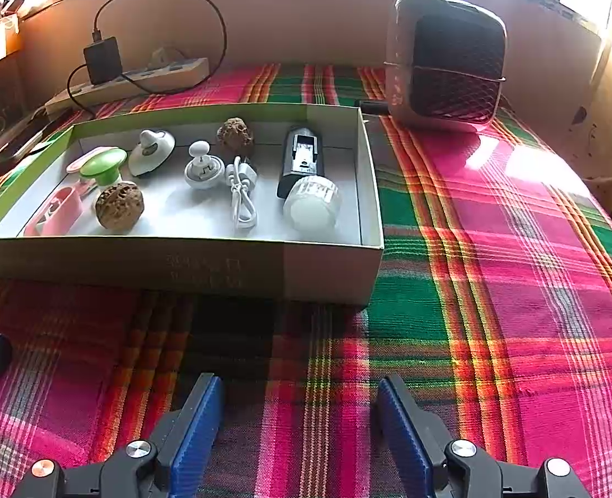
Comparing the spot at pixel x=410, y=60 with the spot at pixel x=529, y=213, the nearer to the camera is the spot at pixel x=529, y=213.
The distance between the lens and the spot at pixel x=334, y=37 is 45 centimeters.
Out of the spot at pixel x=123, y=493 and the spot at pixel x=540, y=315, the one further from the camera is the spot at pixel x=540, y=315.
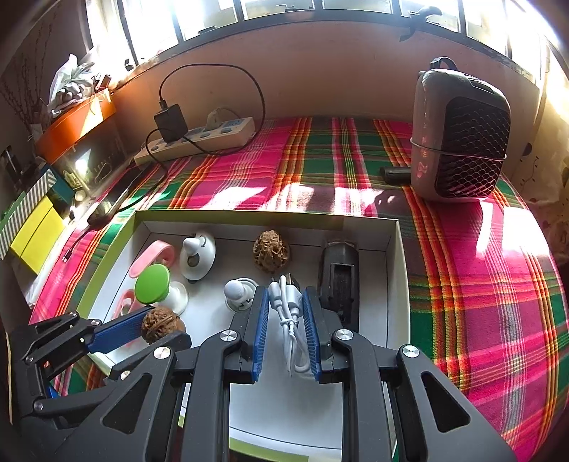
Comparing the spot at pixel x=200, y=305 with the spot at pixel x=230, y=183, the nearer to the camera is the spot at pixel x=200, y=305.
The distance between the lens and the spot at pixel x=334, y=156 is 26 centimeters.
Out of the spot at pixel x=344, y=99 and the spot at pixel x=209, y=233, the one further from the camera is the spot at pixel x=344, y=99.
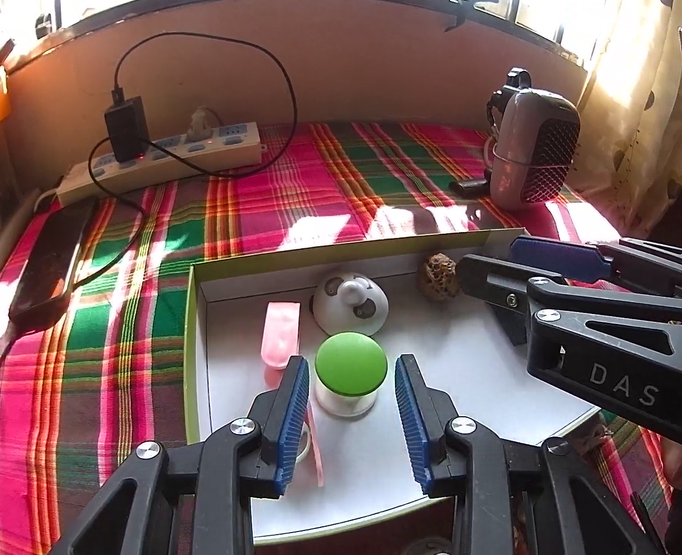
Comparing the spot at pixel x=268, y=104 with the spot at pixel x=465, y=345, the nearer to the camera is the spot at pixel x=465, y=345.
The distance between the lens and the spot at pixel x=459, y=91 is 44 centimeters.
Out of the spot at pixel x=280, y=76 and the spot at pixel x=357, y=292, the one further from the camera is the spot at pixel x=280, y=76.
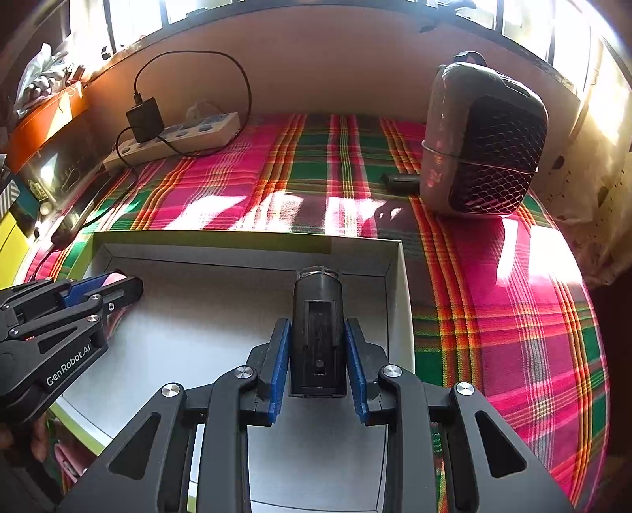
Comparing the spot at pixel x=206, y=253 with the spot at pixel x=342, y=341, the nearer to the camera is the spot at pixel x=342, y=341.
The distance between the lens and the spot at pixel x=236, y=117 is 30 centimeters.
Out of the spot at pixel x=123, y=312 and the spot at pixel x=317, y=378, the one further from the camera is the spot at pixel x=123, y=312.
